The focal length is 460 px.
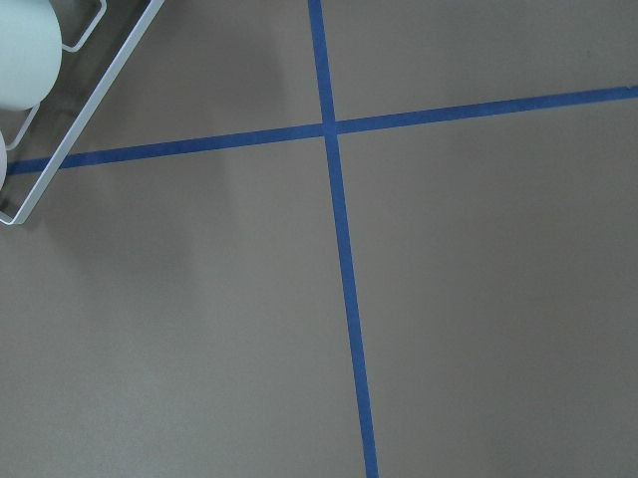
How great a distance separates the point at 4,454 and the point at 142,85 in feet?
1.056

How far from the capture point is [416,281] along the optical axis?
372 mm

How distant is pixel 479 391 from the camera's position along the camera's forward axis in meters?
0.380

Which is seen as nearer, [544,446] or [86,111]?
[86,111]

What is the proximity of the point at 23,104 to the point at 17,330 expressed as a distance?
0.197 m

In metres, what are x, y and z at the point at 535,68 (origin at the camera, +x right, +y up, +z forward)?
(0.167, 0.135, 0.358)

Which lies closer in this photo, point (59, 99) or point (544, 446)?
point (59, 99)

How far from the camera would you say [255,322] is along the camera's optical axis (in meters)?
0.373

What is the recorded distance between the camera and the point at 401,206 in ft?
1.202

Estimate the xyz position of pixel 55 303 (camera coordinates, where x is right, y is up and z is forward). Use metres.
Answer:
(-0.211, -0.049, 0.370)

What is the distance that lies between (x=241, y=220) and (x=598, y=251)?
0.939 ft

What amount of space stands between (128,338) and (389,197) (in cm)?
23.7

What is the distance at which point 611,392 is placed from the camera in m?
0.381

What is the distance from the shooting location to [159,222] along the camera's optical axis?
365 millimetres

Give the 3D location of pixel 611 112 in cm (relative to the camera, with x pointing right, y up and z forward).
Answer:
(22.9, 10.2, 36.2)

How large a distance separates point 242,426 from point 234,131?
0.238m

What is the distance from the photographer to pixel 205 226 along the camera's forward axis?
366mm

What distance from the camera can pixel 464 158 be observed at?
14.32 inches

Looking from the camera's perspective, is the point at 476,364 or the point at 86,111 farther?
the point at 476,364

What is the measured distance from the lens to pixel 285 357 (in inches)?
14.78

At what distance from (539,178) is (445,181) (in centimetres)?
7.5
